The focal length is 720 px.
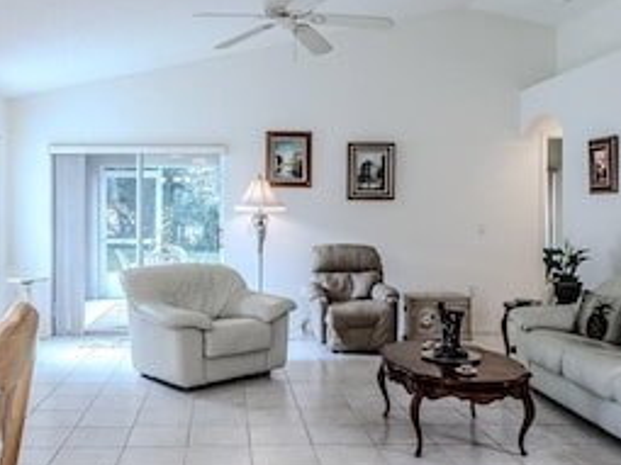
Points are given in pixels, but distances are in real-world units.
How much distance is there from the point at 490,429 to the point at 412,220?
356 cm

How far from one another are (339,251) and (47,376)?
304 cm

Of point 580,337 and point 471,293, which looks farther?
point 471,293

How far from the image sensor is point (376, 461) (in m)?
3.90

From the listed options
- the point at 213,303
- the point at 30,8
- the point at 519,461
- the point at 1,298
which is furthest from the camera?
the point at 1,298

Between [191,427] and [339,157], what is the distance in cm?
399

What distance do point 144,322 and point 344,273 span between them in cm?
239

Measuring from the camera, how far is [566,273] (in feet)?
21.2

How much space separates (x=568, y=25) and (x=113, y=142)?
502 centimetres

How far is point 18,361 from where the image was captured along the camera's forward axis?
115 centimetres

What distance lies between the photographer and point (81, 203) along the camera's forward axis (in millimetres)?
7585

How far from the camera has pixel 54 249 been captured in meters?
7.54

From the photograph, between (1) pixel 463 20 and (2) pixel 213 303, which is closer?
(2) pixel 213 303

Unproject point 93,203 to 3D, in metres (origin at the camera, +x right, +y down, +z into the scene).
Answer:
(-2.31, -0.32, 7.62)

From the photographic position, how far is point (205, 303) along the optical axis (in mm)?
6033

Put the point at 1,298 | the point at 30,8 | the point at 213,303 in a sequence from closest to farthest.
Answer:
1. the point at 30,8
2. the point at 213,303
3. the point at 1,298

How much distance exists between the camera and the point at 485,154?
7.85 metres

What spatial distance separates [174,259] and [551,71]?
182 inches

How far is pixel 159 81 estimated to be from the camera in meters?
7.55

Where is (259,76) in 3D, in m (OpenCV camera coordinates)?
(-0.55, -1.68, 7.65)

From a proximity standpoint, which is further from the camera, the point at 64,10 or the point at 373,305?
the point at 373,305

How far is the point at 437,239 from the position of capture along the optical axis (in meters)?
7.83

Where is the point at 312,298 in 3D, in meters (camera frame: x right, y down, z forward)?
(0.03, 0.64, 7.09)
